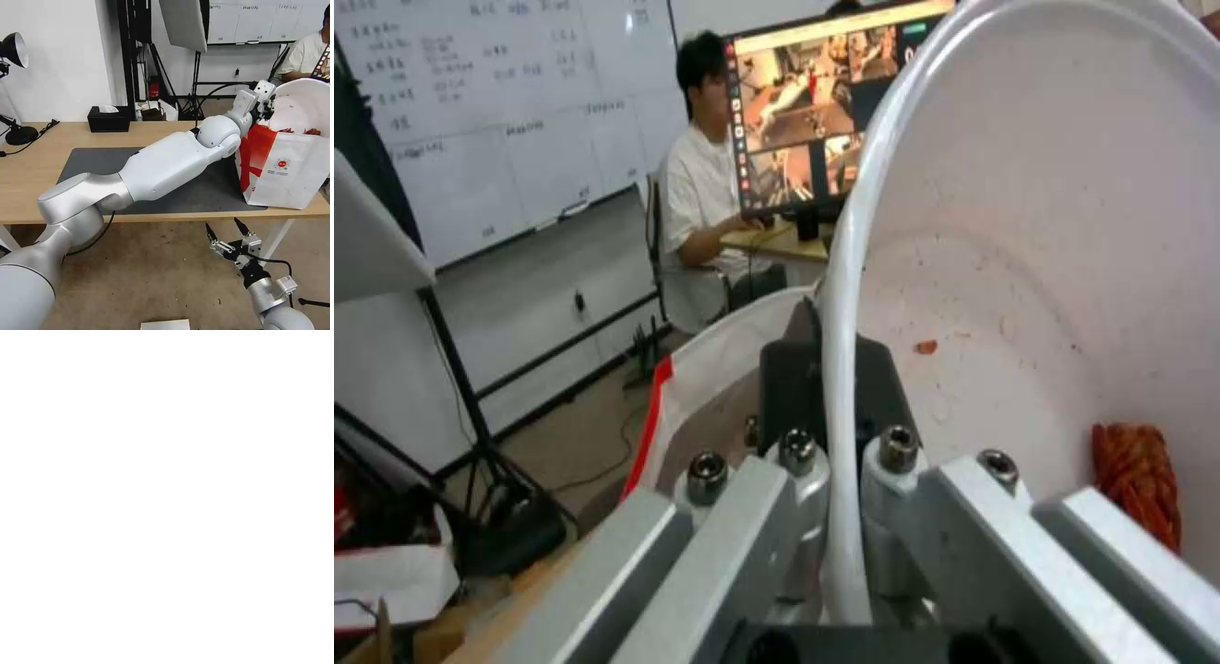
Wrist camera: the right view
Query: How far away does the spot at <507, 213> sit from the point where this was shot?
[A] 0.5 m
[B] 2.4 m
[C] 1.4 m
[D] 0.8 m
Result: B
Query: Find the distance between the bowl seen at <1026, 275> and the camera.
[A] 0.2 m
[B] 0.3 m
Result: A
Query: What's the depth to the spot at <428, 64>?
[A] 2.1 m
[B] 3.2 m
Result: A
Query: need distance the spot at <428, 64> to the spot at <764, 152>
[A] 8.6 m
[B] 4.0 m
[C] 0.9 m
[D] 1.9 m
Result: D
